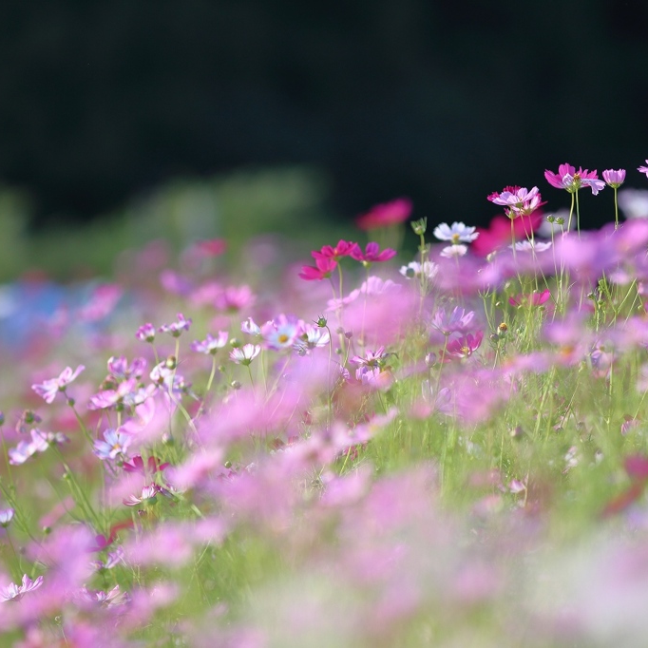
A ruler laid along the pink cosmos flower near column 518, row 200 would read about 0.07 m.
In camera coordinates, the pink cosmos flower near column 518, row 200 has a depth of 1.66 m.
